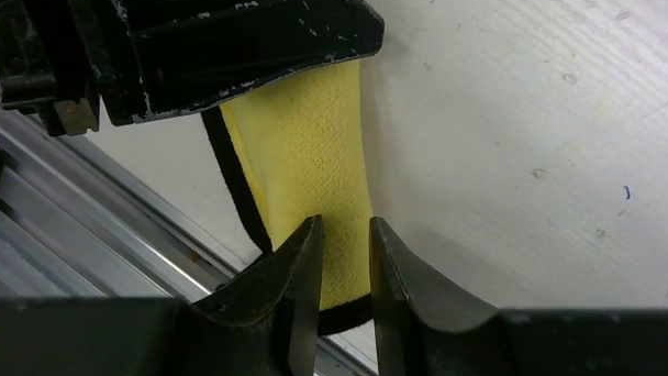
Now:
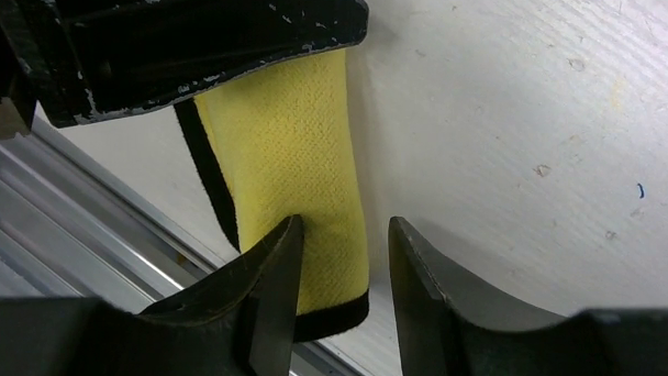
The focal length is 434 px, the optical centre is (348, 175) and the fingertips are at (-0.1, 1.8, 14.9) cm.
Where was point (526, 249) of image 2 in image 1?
[524, 246]
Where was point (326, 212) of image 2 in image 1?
[342, 212]
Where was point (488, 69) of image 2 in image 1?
[489, 81]
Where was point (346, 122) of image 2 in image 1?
[361, 126]
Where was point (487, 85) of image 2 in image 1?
[488, 95]
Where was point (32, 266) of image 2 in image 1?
[51, 263]
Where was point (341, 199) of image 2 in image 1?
[355, 198]
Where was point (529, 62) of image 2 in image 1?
[526, 75]
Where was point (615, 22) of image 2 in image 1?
[603, 41]
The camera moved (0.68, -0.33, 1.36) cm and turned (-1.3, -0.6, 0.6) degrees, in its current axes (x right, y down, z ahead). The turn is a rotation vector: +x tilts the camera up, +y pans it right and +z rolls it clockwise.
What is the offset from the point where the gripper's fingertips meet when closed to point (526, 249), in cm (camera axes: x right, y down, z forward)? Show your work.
In image 1: (524, 246)
Lens distortion: small
With the camera's turn undone = (524, 246) rotated by (1.3, 0.6, -0.6) degrees = (529, 234)
Disparity in y = 234 - 249 = -15 px
Pixels from centre = 234 - 175 = 59 px
Depth = (focal length * move down - pixels from centre * move ahead) / disparity = (434 * (-0.33) - 59 * 1.36) / (-15) = (-143.22 - 80.24) / (-15) = -223.46 / (-15) = 14.9 cm
Right of the camera = (x - centre x) * depth / focal length = (526 - 348) * 14.9 / 434 = 6.1 cm
Down from the camera = (y - centre y) * depth / focal length = (249 - 175) * 14.9 / 434 = 2.5 cm
From the fingertips = (right, down, depth) - fingertips = (6.1, 2.5, 14.9) - (-0.1, 1.8, 14.9) = (6.2, 0.7, 0.0) cm
Between the fingers? no
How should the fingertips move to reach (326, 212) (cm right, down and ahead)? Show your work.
In image 1: (342, 212)
Lens distortion: small
With the camera's turn undone = (342, 212) rotated by (1.3, 0.6, -0.6) degrees = (347, 202)
Disparity in x = 347 - 326 = 21 px
Pixels from centre = 347 - 348 = -1 px
Depth = (focal length * move right - pixels from centre * move ahead) / disparity = (434 * 0.68 - (-1) * 1.36) / 21 = (295.12 - (-1.36)) / 21 = 296.48 / 21 = 14.1 cm
Right of the camera = (x - centre x) * depth / focal length = (326 - 348) * 14.1 / 434 = -0.7 cm
Down from the camera = (y - centre y) * depth / focal length = (212 - 175) * 14.1 / 434 = 1.2 cm
From the fingertips = (right, down, depth) - fingertips = (-0.7, 1.2, 14.1) - (-0.1, 1.8, 14.9) = (-0.6, -0.6, -0.8) cm
Between the fingers? maybe
